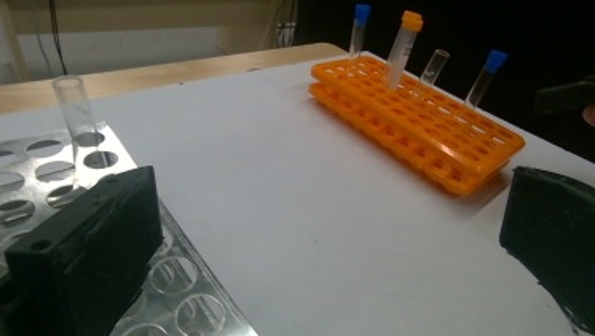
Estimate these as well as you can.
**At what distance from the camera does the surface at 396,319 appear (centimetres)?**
The surface at 396,319 sits about 23.9 centimetres away.

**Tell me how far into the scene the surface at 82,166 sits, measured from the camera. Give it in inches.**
It's roughly 7.6 inches from the lens.

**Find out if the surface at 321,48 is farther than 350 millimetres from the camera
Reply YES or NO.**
YES

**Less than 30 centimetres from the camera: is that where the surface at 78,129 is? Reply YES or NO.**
YES

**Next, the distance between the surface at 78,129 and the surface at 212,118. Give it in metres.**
~0.193 metres

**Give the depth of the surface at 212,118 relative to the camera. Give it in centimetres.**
Close to 39.3 centimetres.

